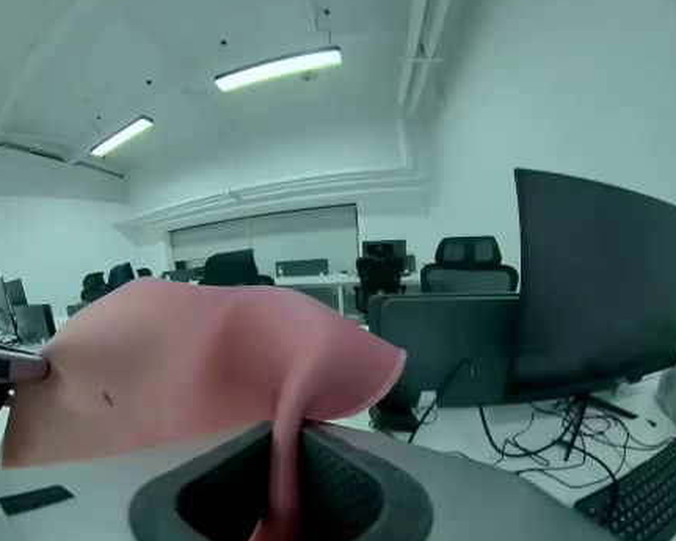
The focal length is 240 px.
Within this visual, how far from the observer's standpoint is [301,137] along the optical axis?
3.249 metres

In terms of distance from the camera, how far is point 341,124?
125.40 inches

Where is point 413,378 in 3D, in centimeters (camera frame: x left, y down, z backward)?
(-16.1, 21.7, -45.6)

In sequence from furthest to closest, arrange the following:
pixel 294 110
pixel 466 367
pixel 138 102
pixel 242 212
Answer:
pixel 242 212
pixel 294 110
pixel 138 102
pixel 466 367

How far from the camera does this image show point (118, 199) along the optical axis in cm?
341.3

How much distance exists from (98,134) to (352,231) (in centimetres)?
434.1

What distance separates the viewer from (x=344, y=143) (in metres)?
3.231

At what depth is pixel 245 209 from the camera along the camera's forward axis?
3.678m

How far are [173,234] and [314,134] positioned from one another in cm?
316.7

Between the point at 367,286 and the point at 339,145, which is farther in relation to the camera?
the point at 339,145

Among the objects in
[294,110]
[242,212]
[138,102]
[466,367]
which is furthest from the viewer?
[242,212]

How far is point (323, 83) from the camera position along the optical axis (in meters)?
2.715

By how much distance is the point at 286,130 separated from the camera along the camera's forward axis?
10.640 feet

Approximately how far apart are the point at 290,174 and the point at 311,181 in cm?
58.7

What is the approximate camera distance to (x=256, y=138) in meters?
3.291

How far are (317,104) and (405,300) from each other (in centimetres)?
366.6

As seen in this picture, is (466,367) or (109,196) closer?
(466,367)

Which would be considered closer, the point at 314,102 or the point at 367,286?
the point at 367,286

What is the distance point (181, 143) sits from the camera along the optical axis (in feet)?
11.110

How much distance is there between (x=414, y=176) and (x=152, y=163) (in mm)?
4505

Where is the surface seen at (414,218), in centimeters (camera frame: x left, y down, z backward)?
(-108.5, -73.2, -334.9)

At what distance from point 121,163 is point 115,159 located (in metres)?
0.253

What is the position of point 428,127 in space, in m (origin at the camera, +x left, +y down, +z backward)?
(-1.263, -1.916, -2.989)
